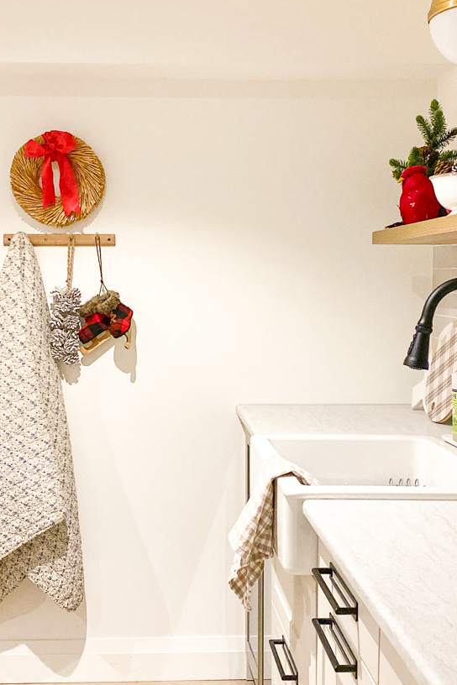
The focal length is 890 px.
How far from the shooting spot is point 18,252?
9.75 ft

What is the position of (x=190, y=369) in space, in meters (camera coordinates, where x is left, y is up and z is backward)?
(0.13, -0.09, -3.09)

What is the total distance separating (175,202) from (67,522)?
3.69 ft

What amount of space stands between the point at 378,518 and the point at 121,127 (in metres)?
1.92

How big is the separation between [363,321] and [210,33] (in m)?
1.09

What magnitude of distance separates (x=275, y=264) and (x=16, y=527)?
1216 millimetres

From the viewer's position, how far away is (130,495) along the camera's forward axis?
3.11 meters

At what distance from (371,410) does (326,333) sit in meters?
0.32

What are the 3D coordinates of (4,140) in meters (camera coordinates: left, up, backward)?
(0.76, 0.68, -3.04)

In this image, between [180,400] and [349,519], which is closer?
[349,519]

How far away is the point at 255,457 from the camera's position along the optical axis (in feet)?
8.19

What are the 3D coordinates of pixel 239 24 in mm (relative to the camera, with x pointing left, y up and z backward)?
(-34, 1009, -2800)

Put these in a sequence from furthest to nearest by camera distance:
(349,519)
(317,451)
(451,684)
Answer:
(317,451), (349,519), (451,684)

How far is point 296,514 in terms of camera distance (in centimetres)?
173

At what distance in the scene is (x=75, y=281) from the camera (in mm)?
3058

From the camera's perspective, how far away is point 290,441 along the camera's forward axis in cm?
242

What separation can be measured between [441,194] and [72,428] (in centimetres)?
161

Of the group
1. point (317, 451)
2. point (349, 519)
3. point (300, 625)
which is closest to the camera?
point (349, 519)

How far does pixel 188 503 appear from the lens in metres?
3.12

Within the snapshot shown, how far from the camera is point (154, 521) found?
3.12m

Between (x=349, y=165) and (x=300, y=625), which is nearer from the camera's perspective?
(x=300, y=625)

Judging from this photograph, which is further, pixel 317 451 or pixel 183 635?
pixel 183 635

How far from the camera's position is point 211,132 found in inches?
120
